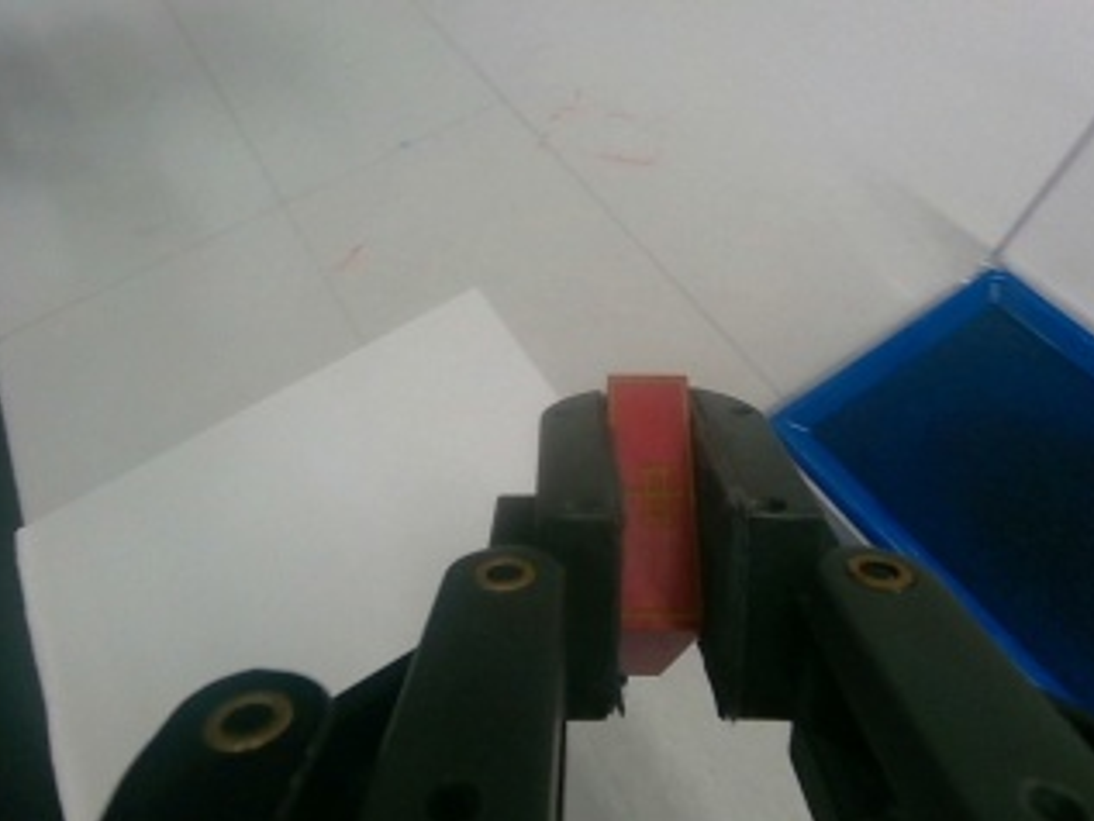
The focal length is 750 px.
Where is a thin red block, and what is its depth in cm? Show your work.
Position in the image: (647, 401)
Endpoints: (647, 379), (663, 668)
Size in the image = √((663 - 647)² + (668 - 379)²) = 289 px
True size ≈ 3.9 cm
Distance = focal length × true size / size in the image = 750 × 3.9 / 289 = 10.1 cm
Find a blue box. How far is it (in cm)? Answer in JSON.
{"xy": [999, 450], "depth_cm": 17.7}
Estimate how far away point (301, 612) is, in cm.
19.0
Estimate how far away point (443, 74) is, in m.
0.300
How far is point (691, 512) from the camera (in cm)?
9.3
